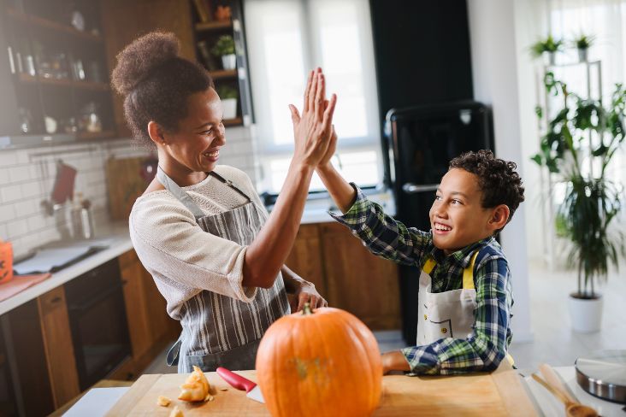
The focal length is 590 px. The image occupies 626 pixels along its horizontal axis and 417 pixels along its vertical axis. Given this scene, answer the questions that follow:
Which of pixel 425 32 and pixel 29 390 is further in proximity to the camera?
pixel 425 32

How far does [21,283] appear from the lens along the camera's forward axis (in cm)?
257

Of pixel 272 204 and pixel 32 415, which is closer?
pixel 32 415

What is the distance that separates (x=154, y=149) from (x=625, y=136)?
3377 millimetres

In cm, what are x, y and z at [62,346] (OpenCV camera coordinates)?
(-117, 65, 276)

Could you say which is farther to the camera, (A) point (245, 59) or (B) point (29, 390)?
(A) point (245, 59)

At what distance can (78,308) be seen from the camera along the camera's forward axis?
2.85 metres

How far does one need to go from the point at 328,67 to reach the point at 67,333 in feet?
9.17

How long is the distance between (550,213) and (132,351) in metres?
3.48

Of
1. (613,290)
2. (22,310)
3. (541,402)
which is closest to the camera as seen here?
(541,402)

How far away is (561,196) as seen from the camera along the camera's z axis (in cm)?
526

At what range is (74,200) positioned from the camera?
3809 millimetres

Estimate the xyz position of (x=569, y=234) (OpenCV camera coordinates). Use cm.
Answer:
(163, 17, 374)

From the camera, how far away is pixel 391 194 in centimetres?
435

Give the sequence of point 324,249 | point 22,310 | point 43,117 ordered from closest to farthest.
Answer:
point 22,310, point 43,117, point 324,249

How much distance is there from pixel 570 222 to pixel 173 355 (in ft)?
9.96

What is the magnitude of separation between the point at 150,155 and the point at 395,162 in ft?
5.56

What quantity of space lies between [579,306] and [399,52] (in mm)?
2123

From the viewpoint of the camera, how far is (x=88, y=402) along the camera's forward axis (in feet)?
3.92

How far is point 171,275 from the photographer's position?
1.12 meters

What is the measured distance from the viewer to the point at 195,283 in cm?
109

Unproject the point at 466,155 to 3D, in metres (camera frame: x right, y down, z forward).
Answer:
(0.34, -0.12, 1.30)

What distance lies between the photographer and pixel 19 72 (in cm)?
292
